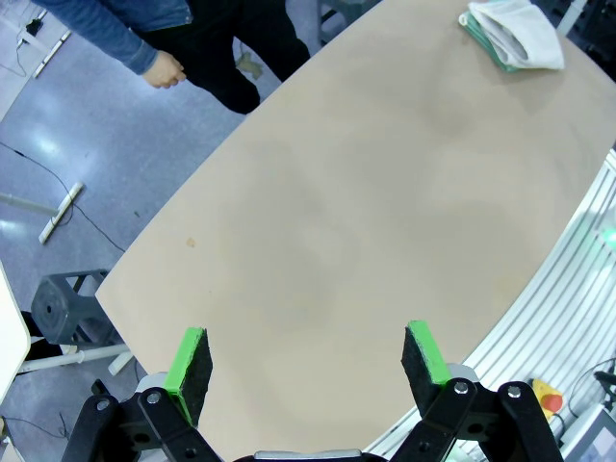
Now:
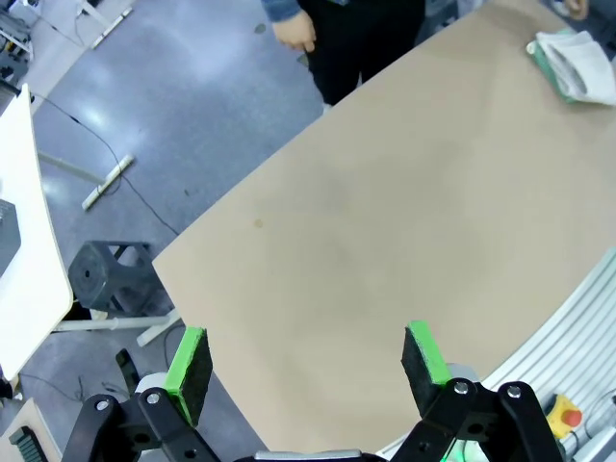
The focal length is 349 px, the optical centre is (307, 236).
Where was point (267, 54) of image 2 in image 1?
hidden
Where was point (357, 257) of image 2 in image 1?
[295, 264]
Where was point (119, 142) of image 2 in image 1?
[67, 171]
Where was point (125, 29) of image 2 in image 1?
[65, 53]
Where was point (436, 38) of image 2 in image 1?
[360, 23]
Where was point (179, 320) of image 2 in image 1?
hidden
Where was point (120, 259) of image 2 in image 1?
[81, 290]
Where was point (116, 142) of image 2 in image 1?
[65, 171]
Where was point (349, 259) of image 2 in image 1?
[288, 267]
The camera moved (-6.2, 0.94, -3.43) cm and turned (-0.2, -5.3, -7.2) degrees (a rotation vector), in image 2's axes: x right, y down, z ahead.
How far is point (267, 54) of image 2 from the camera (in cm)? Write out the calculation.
In image 1: hidden, so can't triangulate
Depth ≈ 184.3 cm
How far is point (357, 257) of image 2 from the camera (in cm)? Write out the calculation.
In image 1: (295, 264)
Lens distortion: small
Without the rotation = (295, 264) rotated by (0.2, 5.3, 7.2) degrees = (324, 263)
Shift in x = 324 − 357 = -33 px
Pixels from centre = 324 − 307 = 17 px
Depth = (focal length × move right − pixels from centre × move ahead) / shift = (349 × (-6.2) − 17 × (-3.43)) / (-33) = (-2163.8 − (-58.31)) / (-33) = -2105.49 / (-33) = 63.8 cm
